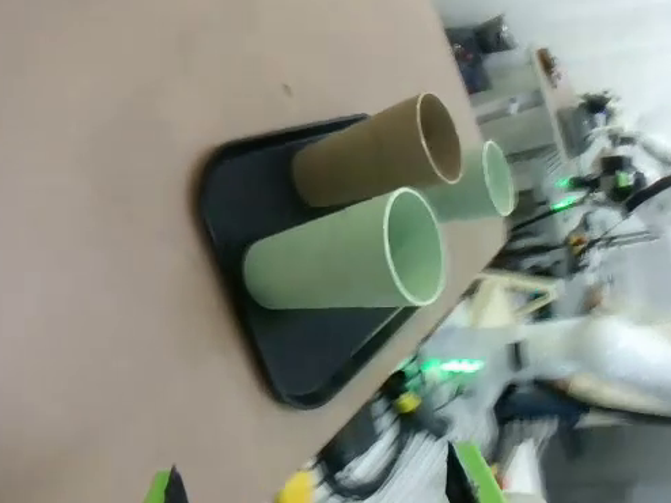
Q: Please report how much more distance separates the camera from the spot at pixel (x=484, y=301) than from the cups at (x=351, y=252).
A) 200 centimeters
B) 56 centimeters
C) 106 centimeters
A: C
Q: which is nearer, the spot at pixel (x=563, y=227) or the spot at pixel (x=275, y=140)
A) the spot at pixel (x=275, y=140)
B) the spot at pixel (x=563, y=227)
A: A
Q: Under 50 centimeters from the camera, the spot at pixel (x=80, y=322)?
A) No
B) Yes
A: B
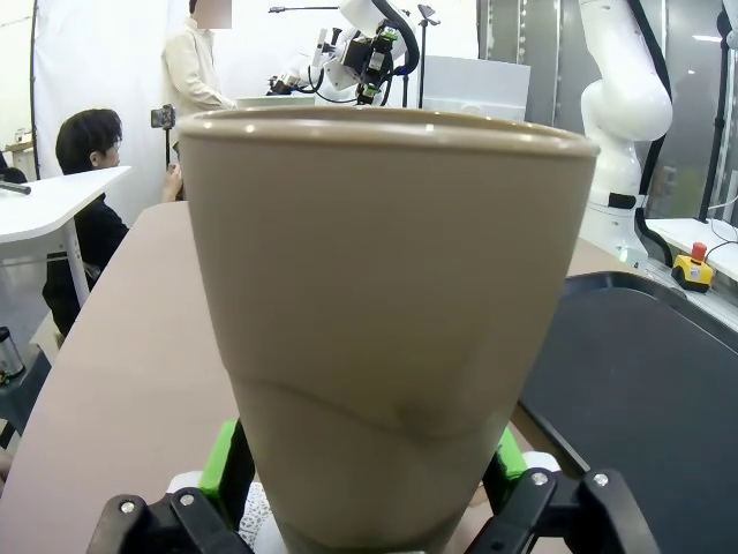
Q: Please report how much more distance separates the camera from the spot at pixel (x=700, y=361) than from the spot at pixel (x=245, y=278).
A) 41 centimeters
B) 19 centimeters
C) 60 centimeters
D) 28 centimeters
A: B
Q: which is nearer, the spot at pixel (x=373, y=499) or the tan cup at (x=386, y=335)
A) the spot at pixel (x=373, y=499)
B) the tan cup at (x=386, y=335)
A: B
Q: Under 12 centimeters from the camera, the spot at pixel (x=249, y=286)?
A) Yes
B) No
A: A
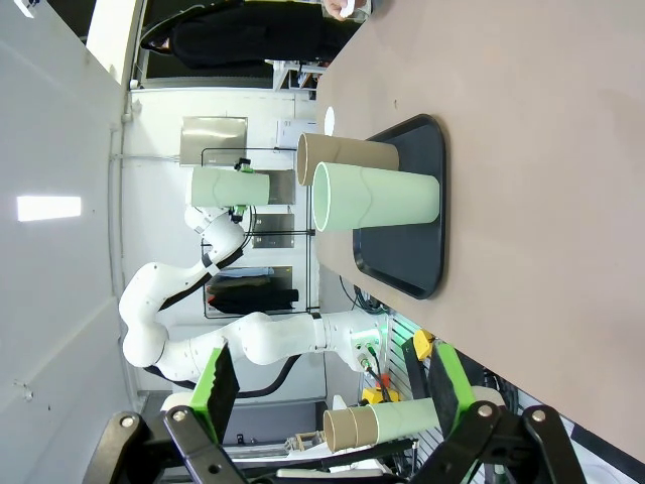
Q: which is nearer, the spot at pixel (x=102, y=47) or the glaring ceiling light panel at (x=48, y=208)
A) the glaring ceiling light panel at (x=48, y=208)
B) the spot at pixel (x=102, y=47)
A: A
Q: Under 50 centimeters from the camera, the spot at pixel (x=556, y=355)?
A) Yes
B) No
A: A
